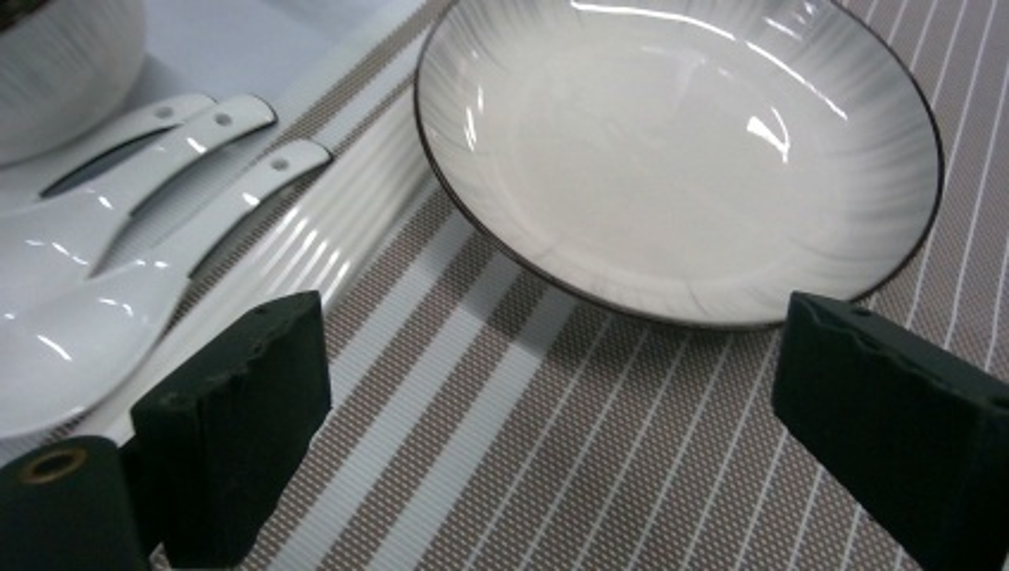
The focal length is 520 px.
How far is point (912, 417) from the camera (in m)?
0.066
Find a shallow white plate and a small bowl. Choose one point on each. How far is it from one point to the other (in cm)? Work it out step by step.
Shallow white plate: pixel (684, 146), depth ≈ 20.9 cm
Small bowl: pixel (72, 41), depth ≈ 15.7 cm
Difference across the image ≈ 20.5 cm
Depth difference = 20.9 - 15.7 = 5.2 cm
Total distance = √(difference across the image² + depth difference²) = √(20.5² + 5.2²) = 21.1 cm
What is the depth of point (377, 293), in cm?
17.7
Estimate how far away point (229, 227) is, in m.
0.173
